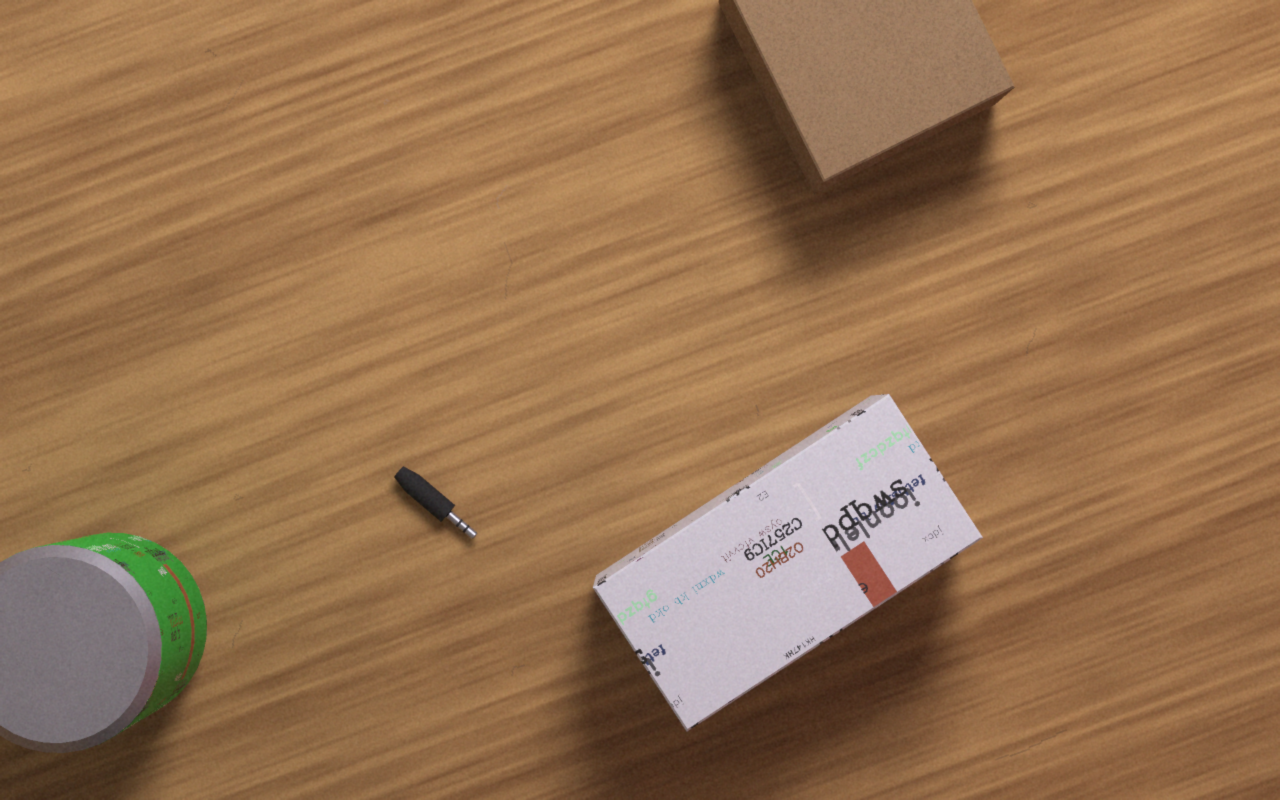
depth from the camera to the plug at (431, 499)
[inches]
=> In camera coordinates, the plug at (431, 499) has a depth of 41.8 in.
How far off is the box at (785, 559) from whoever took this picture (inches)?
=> The box at (785, 559) appears at a camera distance of 39.0 in.
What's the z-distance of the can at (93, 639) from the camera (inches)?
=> From where the picture was taken, the can at (93, 639) is about 37.8 in away.
